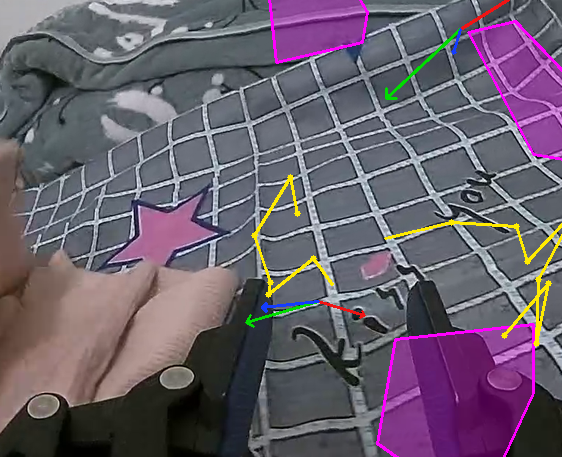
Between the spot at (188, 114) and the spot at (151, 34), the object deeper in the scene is the spot at (151, 34).
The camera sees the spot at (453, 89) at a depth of 40.1 cm.
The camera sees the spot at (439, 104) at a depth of 39.8 cm.
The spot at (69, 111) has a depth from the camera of 50.9 cm.
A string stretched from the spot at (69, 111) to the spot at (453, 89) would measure 44.8 cm.
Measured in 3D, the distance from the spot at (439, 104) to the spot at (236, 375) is 37.9 cm.
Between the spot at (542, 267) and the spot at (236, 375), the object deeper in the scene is the spot at (542, 267).
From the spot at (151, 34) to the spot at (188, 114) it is 18.5 cm.
